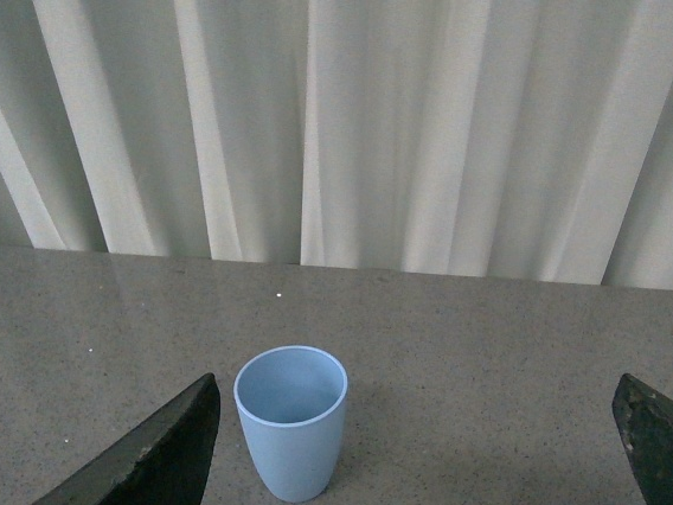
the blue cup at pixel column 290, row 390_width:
2.7 inches
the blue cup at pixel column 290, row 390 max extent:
4.6 inches
